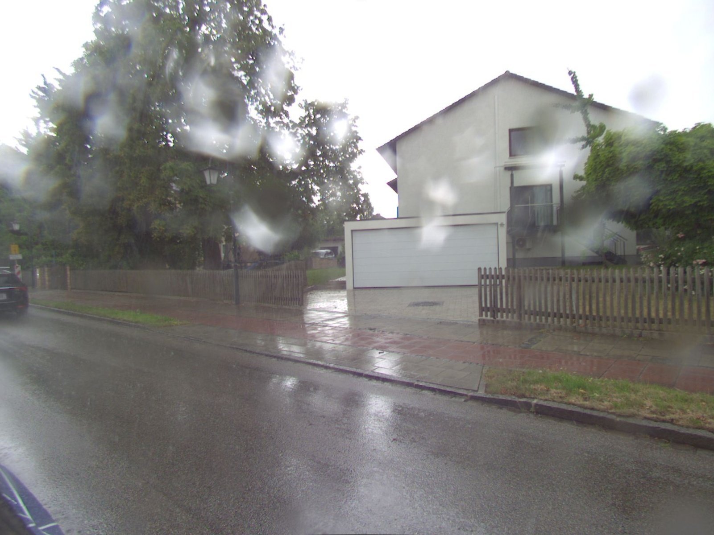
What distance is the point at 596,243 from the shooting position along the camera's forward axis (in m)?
19.1

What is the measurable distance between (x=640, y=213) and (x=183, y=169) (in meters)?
14.5

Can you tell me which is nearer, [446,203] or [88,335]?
[88,335]

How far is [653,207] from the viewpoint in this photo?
1086 cm

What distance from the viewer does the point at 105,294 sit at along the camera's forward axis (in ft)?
70.3

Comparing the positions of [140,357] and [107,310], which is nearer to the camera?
[107,310]

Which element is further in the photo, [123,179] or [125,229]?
[125,229]

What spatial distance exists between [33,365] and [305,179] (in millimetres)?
13429

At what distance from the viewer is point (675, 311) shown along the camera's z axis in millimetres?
8098

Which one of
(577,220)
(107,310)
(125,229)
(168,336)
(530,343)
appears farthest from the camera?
(125,229)

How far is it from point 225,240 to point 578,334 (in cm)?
1596

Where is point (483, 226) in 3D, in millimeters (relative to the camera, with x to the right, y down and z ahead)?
(4647, -1444, 16168)

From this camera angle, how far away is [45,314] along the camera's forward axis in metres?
14.9

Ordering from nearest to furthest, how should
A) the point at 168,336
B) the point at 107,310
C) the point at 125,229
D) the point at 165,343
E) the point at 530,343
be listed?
the point at 530,343 < the point at 165,343 < the point at 168,336 < the point at 107,310 < the point at 125,229

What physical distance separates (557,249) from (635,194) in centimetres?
1136

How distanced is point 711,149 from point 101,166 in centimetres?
2168

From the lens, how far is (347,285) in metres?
17.3

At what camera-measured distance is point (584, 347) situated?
24.7 ft

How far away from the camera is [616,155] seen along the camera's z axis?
10465mm

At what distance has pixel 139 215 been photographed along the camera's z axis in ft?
64.5

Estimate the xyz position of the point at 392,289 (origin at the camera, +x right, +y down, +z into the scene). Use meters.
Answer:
(1.36, 0.80, 16.90)

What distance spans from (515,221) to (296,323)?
43.2ft

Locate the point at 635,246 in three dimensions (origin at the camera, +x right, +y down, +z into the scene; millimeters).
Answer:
(12826, -940, 20261)
